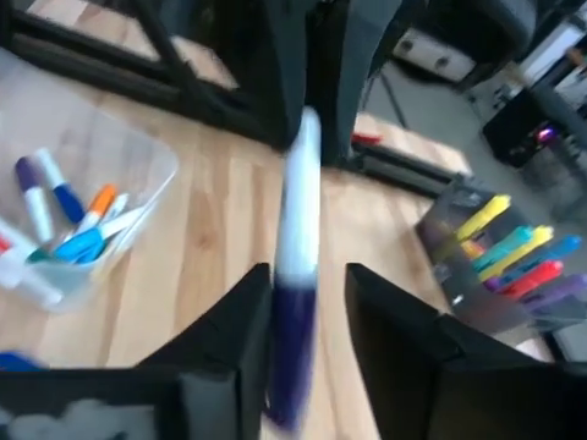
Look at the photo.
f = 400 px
Q1. Which of these two is further from the camera: the spot at (185, 303), the dark bin at (465, 264)?
1) the spot at (185, 303) 2) the dark bin at (465, 264)
A1. 2) the dark bin at (465, 264)

Q2. Which of these two is further from the camera: the spot at (269, 174), the white marker at (300, 209)?
1) the white marker at (300, 209) 2) the spot at (269, 174)
A2. 2) the spot at (269, 174)

Q3. Which of these two is further from the camera: the spot at (295, 413), the tray at (154, 154)?
1) the spot at (295, 413) 2) the tray at (154, 154)
A3. 2) the tray at (154, 154)

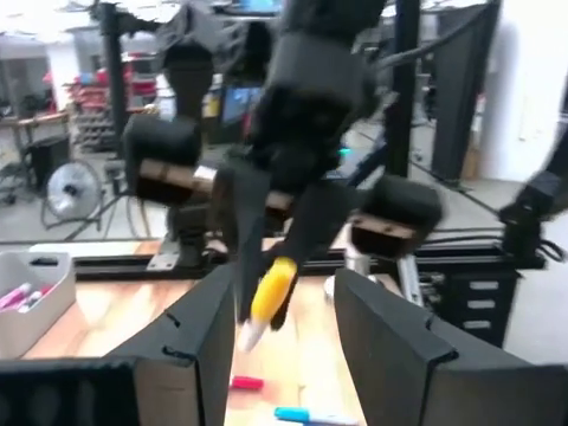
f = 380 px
Q4. Which of these two is further from the camera: the yellow marker at (272, 289), the spot at (96, 250)?
1) the spot at (96, 250) 2) the yellow marker at (272, 289)
A4. 1) the spot at (96, 250)

Q5. Which of these two is further from the camera: the spot at (268, 383), the spot at (26, 162)?
1) the spot at (268, 383) 2) the spot at (26, 162)
A5. 2) the spot at (26, 162)

Q6. Which of these two is further from the camera: the spot at (489, 214), the spot at (187, 44)?
1) the spot at (187, 44) 2) the spot at (489, 214)
A6. 2) the spot at (489, 214)

